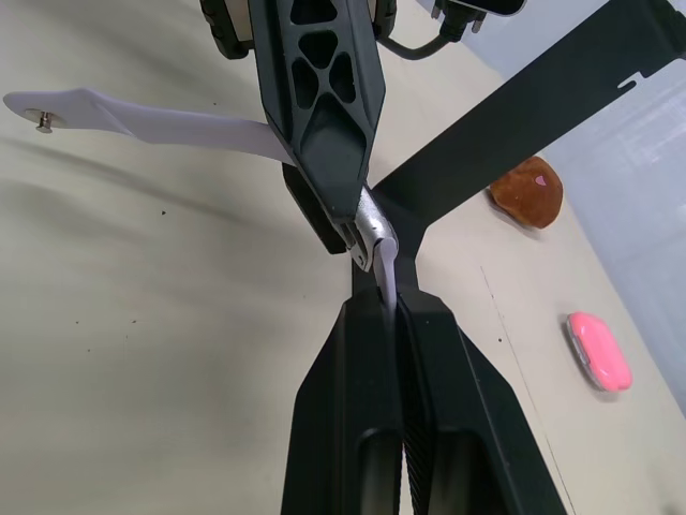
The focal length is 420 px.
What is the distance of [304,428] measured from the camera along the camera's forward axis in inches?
2.49

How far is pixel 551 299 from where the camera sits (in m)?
0.421

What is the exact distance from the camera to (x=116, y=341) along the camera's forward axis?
13.5 centimetres

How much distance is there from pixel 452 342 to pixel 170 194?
147 millimetres

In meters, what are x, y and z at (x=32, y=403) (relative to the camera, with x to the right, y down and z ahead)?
(-0.085, 0.041, 0.114)

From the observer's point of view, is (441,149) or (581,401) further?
(581,401)

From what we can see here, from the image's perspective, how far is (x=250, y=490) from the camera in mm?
140

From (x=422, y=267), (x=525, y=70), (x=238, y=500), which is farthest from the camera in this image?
(x=422, y=267)

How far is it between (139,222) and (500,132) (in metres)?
0.172

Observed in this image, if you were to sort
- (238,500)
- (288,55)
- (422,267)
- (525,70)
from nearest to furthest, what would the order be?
(288,55), (238,500), (525,70), (422,267)

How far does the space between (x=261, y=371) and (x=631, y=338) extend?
56.5cm

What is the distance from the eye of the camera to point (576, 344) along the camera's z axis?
15.31 inches

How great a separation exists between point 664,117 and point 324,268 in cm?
87.9

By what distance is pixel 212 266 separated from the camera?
0.174m

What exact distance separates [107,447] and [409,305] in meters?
0.101

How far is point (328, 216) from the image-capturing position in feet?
0.295

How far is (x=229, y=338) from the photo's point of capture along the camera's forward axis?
6.40 inches

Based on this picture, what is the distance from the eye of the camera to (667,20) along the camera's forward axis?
160 mm

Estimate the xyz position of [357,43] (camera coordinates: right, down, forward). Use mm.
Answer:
(3, -43, 86)

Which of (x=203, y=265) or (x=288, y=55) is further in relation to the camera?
(x=203, y=265)

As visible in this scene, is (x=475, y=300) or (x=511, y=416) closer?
(x=511, y=416)

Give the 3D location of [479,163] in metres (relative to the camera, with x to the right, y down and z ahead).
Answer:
(0.074, -0.049, 0.229)

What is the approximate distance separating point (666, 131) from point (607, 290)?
0.412 m
